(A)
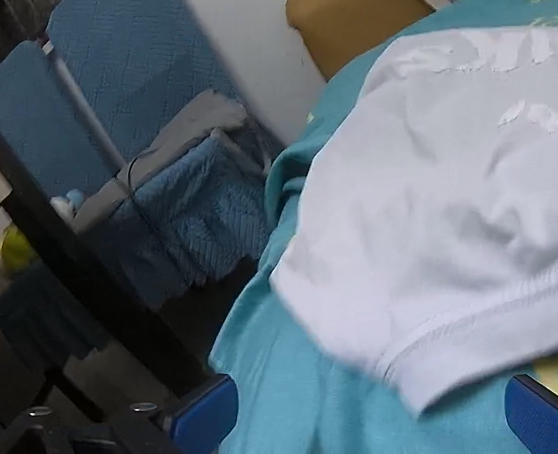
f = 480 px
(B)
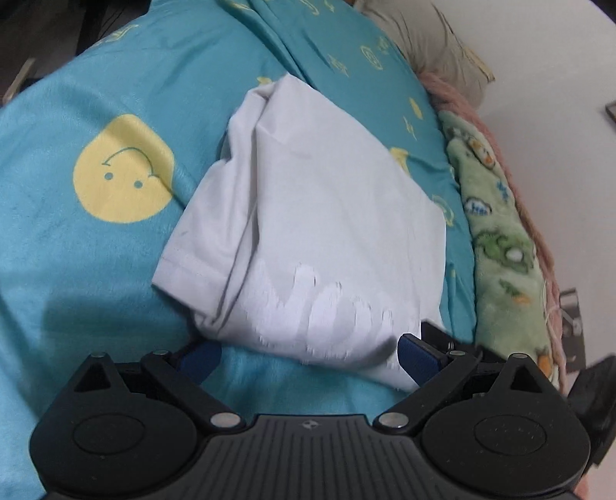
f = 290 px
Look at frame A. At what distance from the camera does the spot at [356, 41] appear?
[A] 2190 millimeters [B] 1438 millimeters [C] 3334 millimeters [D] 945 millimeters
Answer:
D
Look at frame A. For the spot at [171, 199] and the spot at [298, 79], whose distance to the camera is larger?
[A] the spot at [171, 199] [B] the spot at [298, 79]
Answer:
B
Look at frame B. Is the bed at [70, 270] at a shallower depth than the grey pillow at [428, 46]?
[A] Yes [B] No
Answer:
A
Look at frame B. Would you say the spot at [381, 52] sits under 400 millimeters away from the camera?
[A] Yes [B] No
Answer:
B
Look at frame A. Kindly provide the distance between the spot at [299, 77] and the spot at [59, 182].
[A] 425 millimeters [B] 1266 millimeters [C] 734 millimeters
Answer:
C
